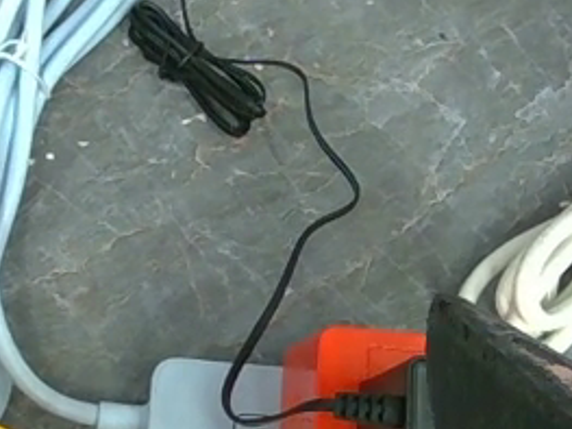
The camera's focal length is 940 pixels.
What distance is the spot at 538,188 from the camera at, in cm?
38.4
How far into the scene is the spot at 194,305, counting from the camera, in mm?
351
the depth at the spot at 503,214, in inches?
15.0
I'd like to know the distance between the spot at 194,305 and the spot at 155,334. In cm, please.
1.8
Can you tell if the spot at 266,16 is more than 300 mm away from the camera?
Yes.
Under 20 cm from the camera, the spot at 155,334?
No.
